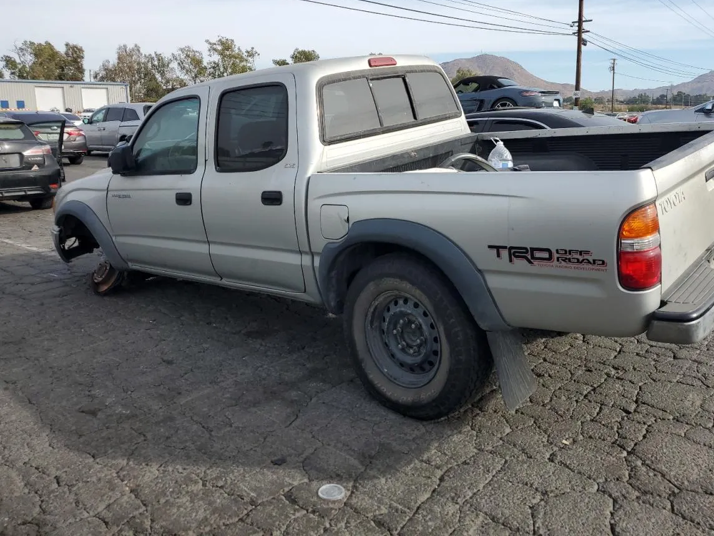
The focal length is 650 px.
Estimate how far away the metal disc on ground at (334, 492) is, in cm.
290.4
